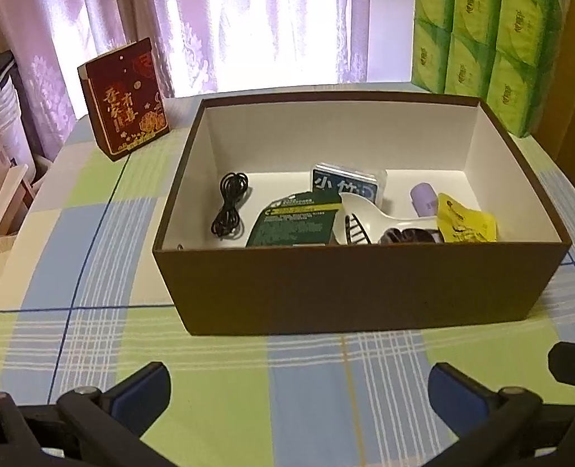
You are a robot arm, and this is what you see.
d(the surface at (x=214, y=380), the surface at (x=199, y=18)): 144.6 centimetres
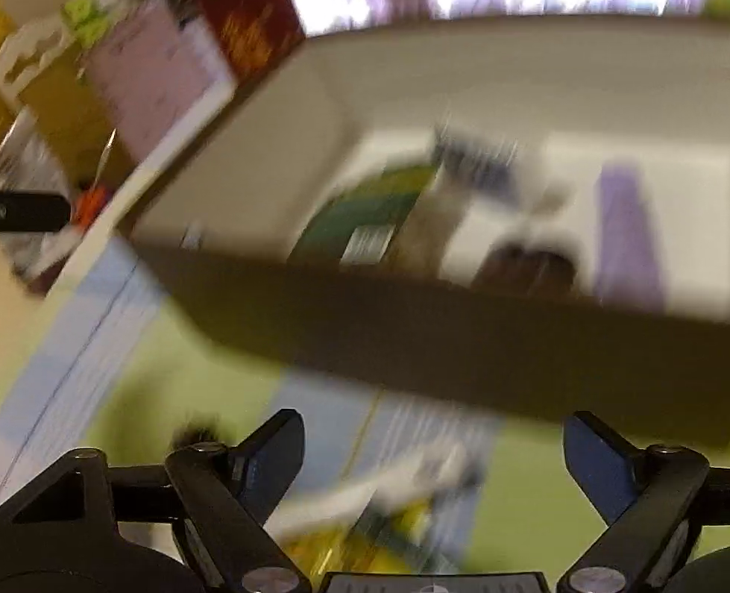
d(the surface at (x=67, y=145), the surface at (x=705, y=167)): 134.3 centimetres
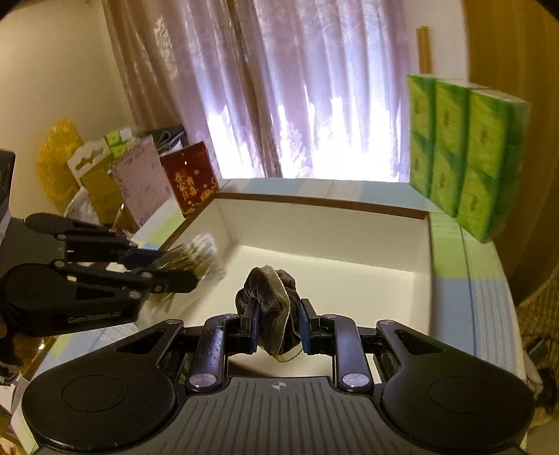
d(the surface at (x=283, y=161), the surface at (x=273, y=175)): 10.4 centimetres
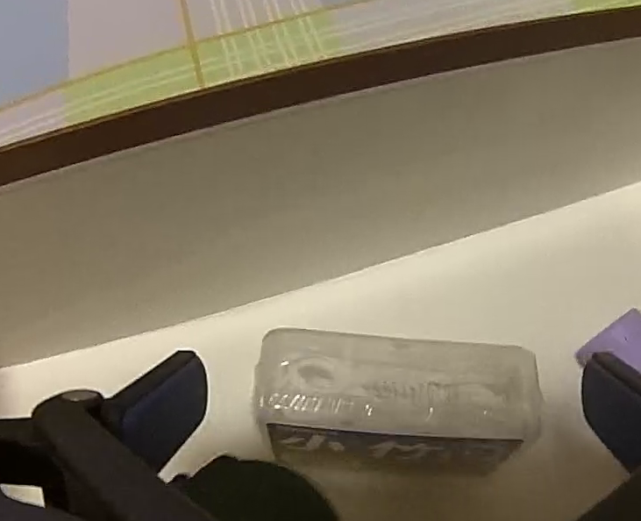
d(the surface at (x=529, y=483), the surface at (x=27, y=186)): 19.6 centimetres
